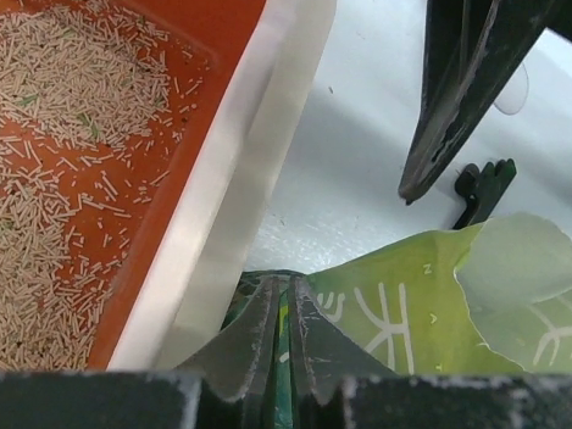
Prompt: Who's farther from the camera here, the point at x=546, y=213 or the point at x=466, y=27?
Response: Farther: the point at x=546, y=213

Prompt: Depth reading at the point at x=21, y=22 in meters? Roughly is fine.
Response: 0.30 m, roughly.

Prompt: The point at x=429, y=301 is how far from the camera in meters? Roughly is fine.
Response: Approximately 0.13 m.

